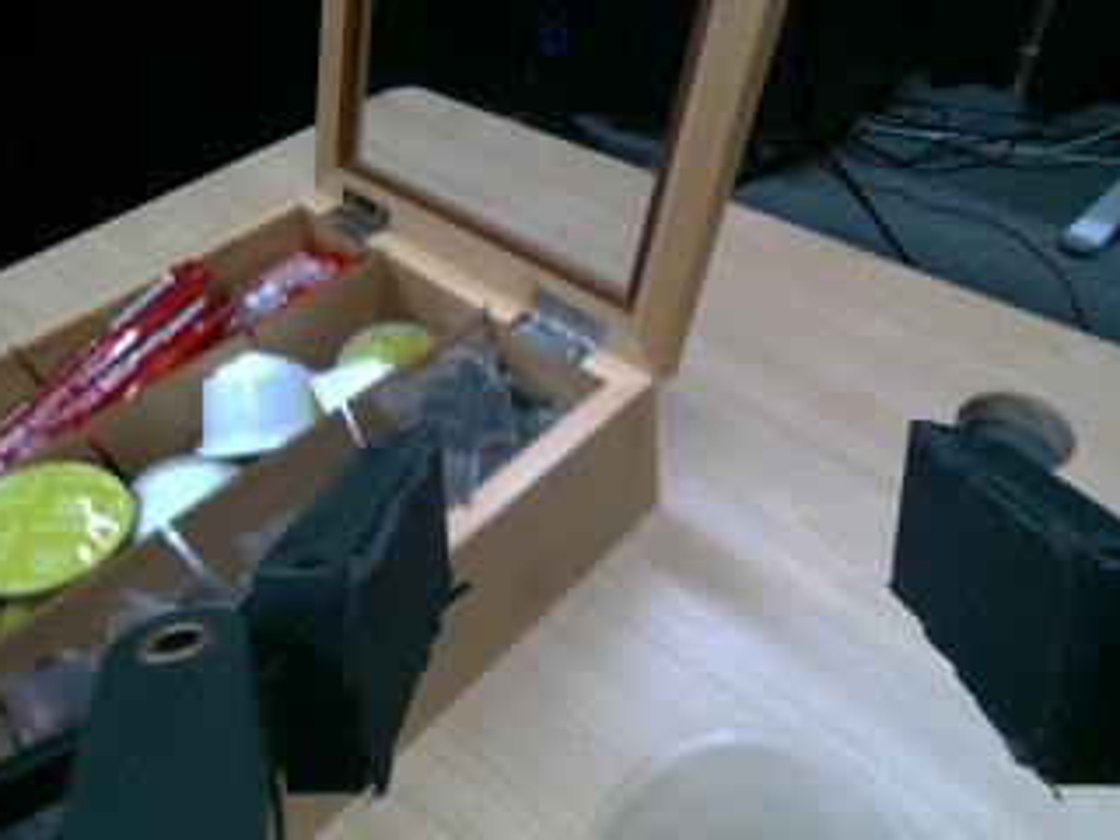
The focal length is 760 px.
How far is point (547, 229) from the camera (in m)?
0.323
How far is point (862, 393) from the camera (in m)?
0.364
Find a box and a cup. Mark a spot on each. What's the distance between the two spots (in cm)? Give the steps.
Box: at (530, 267), depth ≈ 30.2 cm
Cup: at (257, 390), depth ≈ 28.5 cm
Difference in the image plane ≈ 11.2 cm
Depth difference = 30.2 − 28.5 = 1.7 cm
Straight-line distance = √(difference in the image plane² + depth difference²) = √(11.2² + 1.7²) = 11.3 cm
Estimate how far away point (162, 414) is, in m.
0.295
